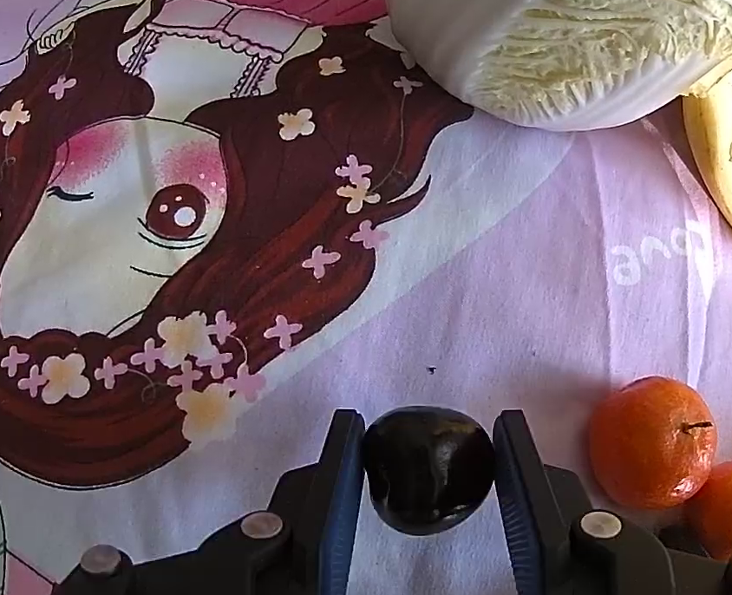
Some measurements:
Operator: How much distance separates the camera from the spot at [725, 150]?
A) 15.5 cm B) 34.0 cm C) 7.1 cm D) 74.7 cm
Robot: A) 15.5 cm
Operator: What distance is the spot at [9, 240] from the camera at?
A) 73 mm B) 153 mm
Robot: B) 153 mm
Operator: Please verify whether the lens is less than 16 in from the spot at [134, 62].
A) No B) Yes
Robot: B) Yes
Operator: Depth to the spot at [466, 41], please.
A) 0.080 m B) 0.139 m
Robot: B) 0.139 m
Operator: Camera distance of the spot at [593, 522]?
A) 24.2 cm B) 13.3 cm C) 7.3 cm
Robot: C) 7.3 cm
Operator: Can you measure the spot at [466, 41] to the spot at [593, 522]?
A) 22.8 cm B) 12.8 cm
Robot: B) 12.8 cm
